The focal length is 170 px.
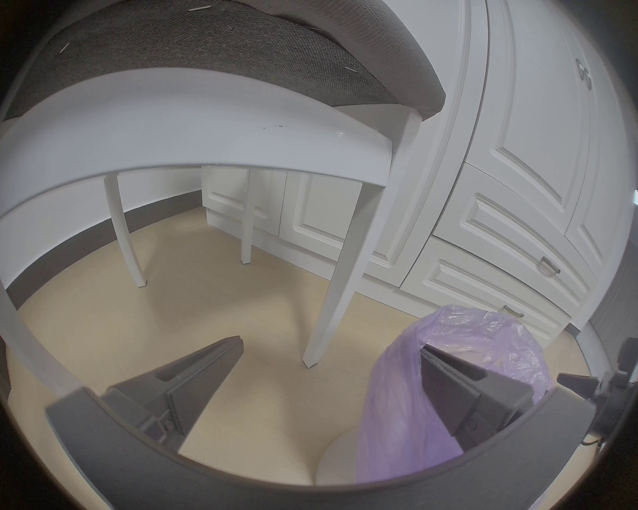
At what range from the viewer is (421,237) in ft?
1.249

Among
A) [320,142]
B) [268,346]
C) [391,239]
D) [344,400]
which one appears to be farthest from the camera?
[391,239]

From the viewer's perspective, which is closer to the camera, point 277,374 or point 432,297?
point 277,374

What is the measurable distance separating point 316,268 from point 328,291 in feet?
1.128

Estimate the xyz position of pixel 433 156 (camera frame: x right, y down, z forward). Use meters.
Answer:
(0.244, -0.213, 0.295)

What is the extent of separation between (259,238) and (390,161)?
0.541m

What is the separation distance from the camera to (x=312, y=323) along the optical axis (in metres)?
0.408

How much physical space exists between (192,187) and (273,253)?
60.9 cm

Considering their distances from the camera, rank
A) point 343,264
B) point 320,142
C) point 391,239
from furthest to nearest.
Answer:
1. point 391,239
2. point 343,264
3. point 320,142

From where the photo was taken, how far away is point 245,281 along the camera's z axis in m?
0.471

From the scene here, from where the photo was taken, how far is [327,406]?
0.253m

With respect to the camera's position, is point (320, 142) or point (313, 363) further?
point (313, 363)

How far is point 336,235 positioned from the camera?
1.534 ft

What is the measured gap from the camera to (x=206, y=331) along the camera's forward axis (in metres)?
0.314

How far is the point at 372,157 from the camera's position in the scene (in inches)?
4.30

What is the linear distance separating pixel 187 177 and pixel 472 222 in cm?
111.2

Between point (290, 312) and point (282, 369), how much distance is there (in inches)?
5.86

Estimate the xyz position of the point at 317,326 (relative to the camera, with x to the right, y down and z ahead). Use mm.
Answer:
(-3, 109, 253)

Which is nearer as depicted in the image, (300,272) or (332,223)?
(332,223)

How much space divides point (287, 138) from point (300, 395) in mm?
367

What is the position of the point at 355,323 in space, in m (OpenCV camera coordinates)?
(0.096, 0.180, 0.438)

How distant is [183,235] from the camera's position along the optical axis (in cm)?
56.5

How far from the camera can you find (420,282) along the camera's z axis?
0.430 m
